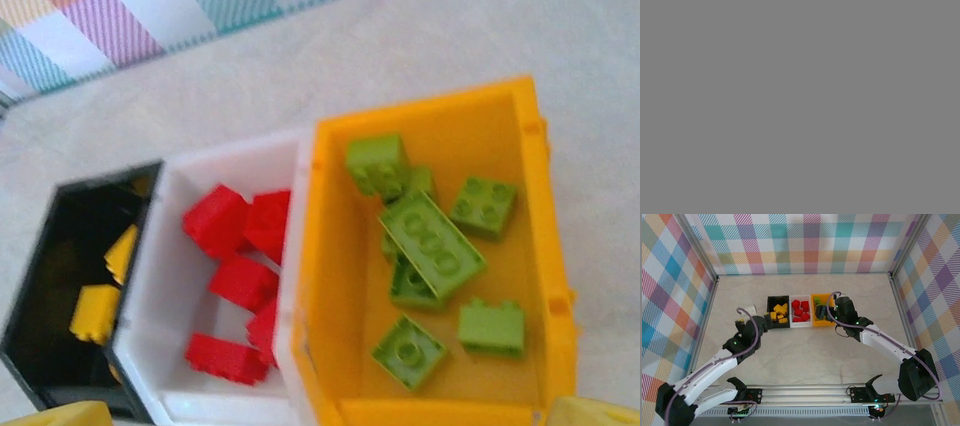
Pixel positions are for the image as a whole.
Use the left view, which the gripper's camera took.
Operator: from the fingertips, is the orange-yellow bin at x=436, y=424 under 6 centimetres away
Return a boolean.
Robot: false
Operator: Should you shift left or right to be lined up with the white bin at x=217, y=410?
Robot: left
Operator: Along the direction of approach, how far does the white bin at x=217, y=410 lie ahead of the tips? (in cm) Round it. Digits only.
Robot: 12
